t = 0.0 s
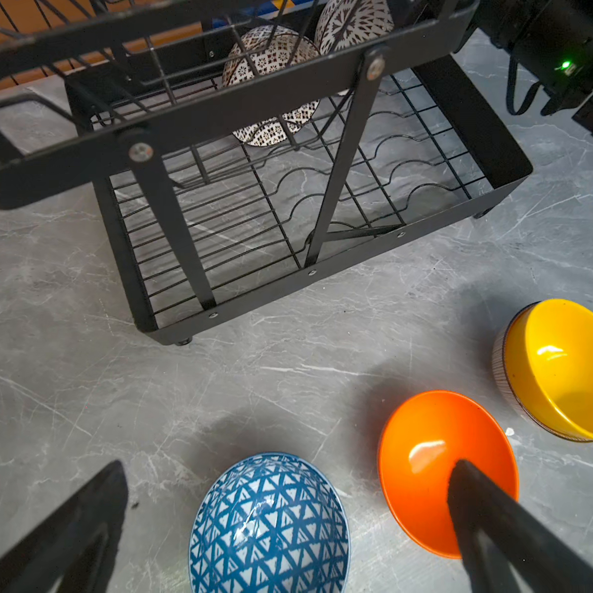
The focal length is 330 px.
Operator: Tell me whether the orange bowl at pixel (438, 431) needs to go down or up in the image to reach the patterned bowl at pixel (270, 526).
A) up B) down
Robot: B
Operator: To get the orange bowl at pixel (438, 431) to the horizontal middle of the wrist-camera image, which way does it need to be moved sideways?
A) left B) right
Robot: A
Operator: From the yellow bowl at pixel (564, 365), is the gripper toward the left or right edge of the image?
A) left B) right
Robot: A
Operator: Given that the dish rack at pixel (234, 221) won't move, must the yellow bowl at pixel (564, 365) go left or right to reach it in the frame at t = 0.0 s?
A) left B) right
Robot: A
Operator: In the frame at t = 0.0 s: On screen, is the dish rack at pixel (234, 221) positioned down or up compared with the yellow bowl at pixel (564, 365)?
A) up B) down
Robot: A
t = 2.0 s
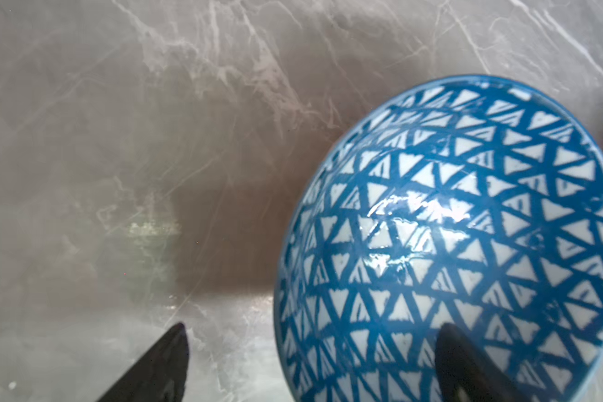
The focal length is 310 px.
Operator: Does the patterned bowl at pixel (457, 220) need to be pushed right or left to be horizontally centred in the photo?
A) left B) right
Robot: A
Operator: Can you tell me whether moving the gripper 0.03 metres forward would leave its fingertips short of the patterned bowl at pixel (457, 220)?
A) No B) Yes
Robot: B
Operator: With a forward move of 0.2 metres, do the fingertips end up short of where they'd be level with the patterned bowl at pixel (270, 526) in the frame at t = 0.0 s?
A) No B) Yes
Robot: A
